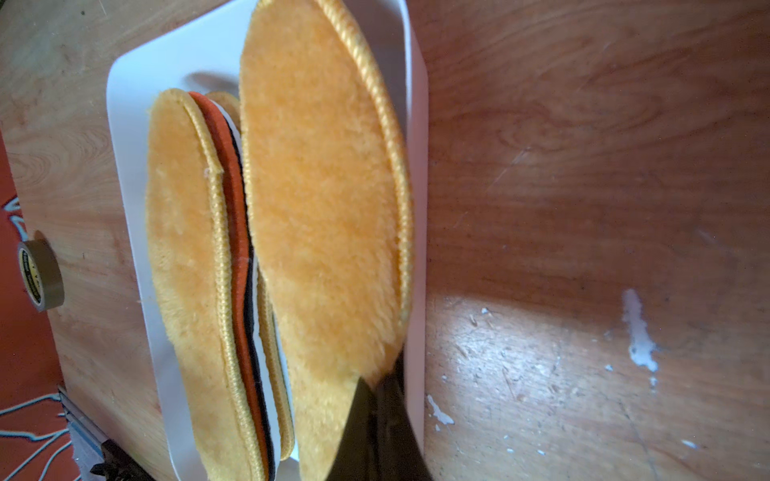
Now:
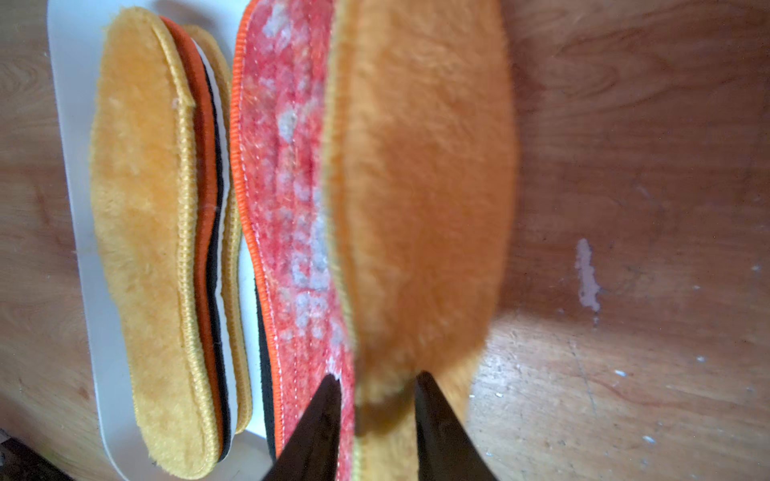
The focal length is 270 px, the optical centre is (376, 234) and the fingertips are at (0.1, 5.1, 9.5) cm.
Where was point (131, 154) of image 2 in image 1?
[176, 217]
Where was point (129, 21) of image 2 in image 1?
[166, 102]
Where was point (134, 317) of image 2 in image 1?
[188, 358]
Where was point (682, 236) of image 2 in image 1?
[762, 289]
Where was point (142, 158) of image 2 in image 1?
[184, 221]
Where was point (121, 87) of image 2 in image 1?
[164, 159]
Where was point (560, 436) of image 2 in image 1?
out of view
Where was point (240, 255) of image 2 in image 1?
[271, 301]
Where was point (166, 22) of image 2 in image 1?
[196, 98]
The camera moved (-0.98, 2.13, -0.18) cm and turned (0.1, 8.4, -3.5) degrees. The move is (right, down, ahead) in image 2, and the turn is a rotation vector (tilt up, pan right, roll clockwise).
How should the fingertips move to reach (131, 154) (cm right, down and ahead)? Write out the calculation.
Same point in image 1: (176, 217)
Lens distortion: small, but non-square pixels can throw off triangulation
Estimated depth: about 13.6 cm
Right of the camera: about -12.4 cm
Down from the camera: about -3.7 cm
Offset = (right, down, depth) - fingertips = (-12.4, -3.7, 13.6) - (0.1, 5.1, 9.5) = (-12.5, -8.8, 4.1) cm
Between the fingers? no
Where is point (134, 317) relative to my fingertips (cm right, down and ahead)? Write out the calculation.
Same point in image 1: (188, 358)
Lens distortion: small, but non-square pixels can throw off triangulation
Estimated depth: about 15.2 cm
Right of the camera: about -13.6 cm
Down from the camera: about 4.4 cm
Offset = (right, down, depth) - fingertips = (-13.6, 4.4, 15.2) - (0.1, 5.1, 9.5) = (-13.7, -0.7, 5.7) cm
Between the fingers? no
